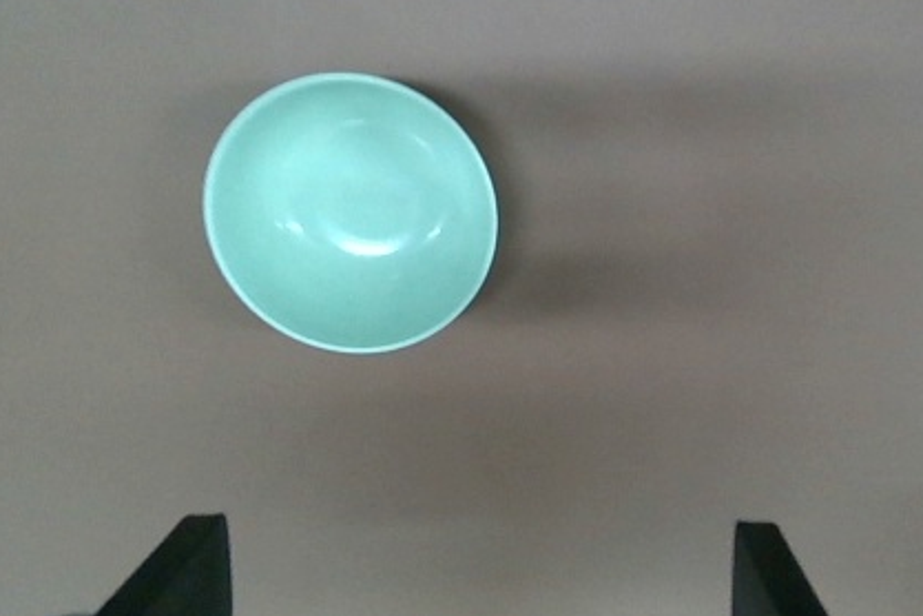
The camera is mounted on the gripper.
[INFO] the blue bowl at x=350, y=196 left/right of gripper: left
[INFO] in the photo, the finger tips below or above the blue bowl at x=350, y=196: below
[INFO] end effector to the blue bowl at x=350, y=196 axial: 0.281 meters
